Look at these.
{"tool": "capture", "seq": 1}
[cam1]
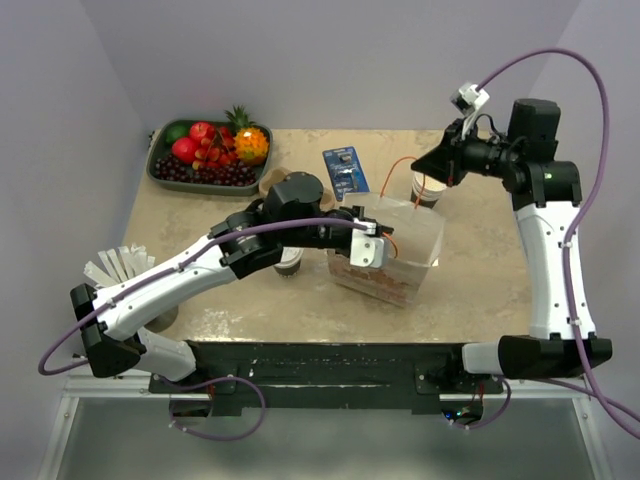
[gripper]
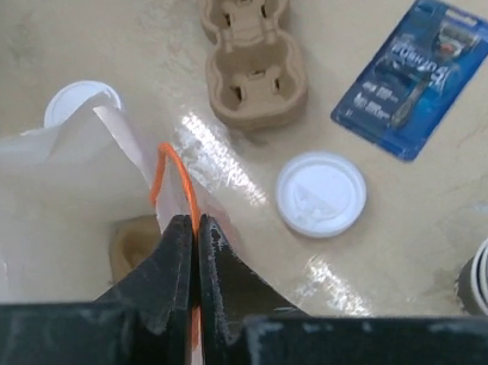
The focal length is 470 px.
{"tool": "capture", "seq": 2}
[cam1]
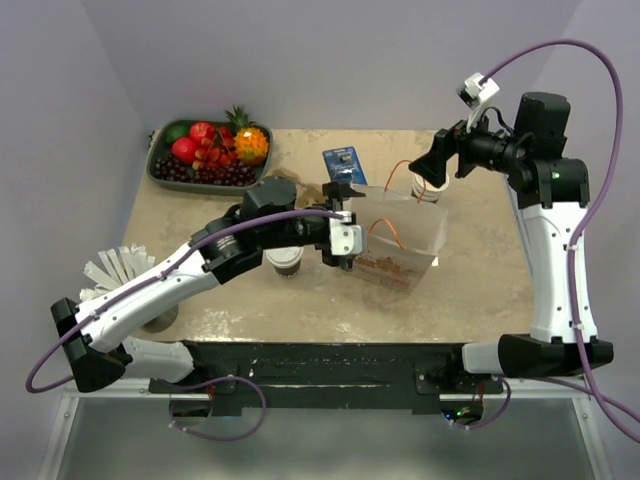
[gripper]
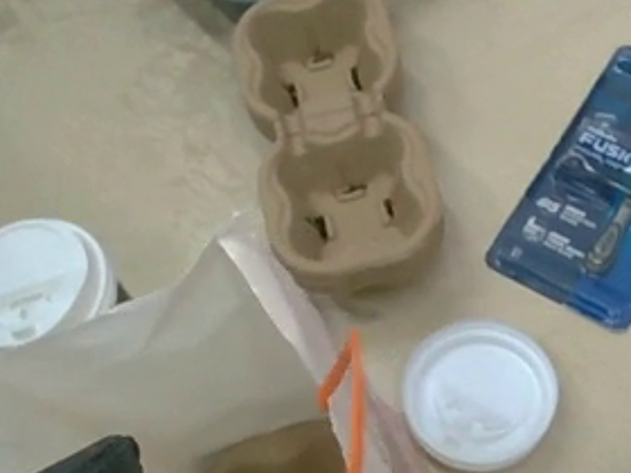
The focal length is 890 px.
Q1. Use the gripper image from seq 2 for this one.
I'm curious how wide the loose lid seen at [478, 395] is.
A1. ~3.7 inches

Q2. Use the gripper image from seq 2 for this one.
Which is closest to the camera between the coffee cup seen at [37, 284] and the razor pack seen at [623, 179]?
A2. the coffee cup

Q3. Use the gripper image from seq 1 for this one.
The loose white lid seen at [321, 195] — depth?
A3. ~19.6 inches

